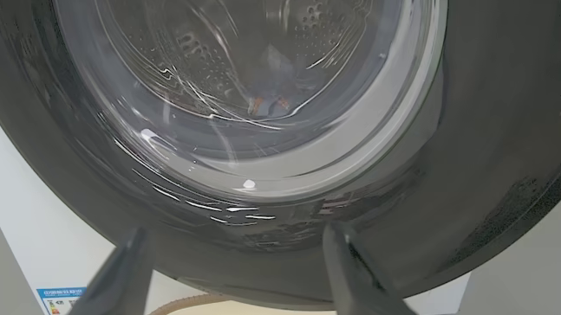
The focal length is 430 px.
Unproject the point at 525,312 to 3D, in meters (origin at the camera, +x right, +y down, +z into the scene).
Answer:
(0.341, 0.218, 0.606)

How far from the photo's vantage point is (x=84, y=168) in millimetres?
378

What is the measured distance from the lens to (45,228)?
0.44m

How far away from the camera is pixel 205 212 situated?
39.8 cm

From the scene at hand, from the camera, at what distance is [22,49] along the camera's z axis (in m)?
0.33

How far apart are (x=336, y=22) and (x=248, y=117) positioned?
0.12 meters

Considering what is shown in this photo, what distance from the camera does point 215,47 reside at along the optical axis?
1.327 ft

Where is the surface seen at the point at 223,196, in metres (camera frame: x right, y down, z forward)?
(-0.054, 0.037, 0.397)

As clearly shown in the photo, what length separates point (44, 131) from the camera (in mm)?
360

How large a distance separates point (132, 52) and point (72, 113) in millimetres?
79

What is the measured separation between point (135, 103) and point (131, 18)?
79mm

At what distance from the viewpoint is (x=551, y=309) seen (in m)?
0.61

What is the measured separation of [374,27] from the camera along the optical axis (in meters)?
0.39

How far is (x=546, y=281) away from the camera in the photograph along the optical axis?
65.7cm

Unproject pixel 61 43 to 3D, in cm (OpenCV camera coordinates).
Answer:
(-18.8, -9.7, 35.1)
